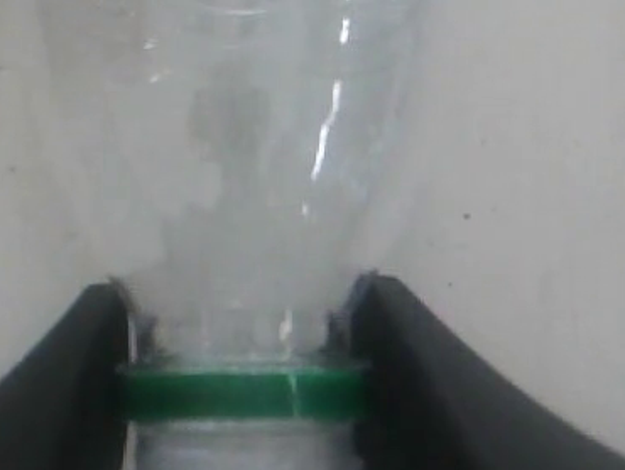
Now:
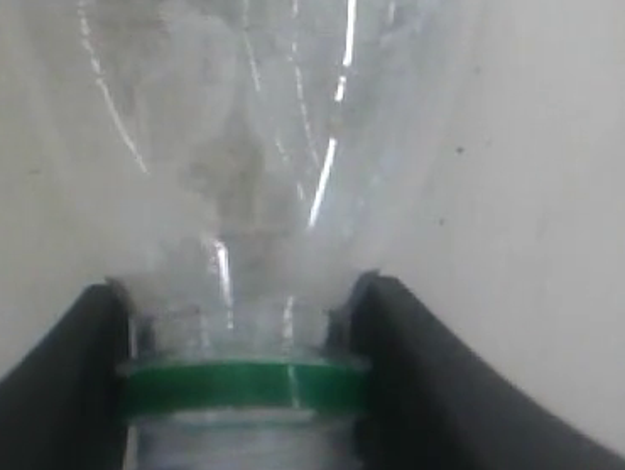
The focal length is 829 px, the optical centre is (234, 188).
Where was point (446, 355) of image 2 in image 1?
on the gripper
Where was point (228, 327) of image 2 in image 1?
moved
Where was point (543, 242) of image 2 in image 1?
[554, 300]
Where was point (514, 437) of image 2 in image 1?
on the gripper
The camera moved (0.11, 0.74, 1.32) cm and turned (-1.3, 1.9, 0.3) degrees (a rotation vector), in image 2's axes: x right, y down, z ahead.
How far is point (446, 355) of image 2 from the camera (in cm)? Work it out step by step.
Match in image 1: it moves with the camera, so can't triangulate
Estimated depth ≈ 9.9 cm
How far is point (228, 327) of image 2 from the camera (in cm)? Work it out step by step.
Match in image 1: it moved, so can't triangulate
Estimated depth ≈ 11.4 cm
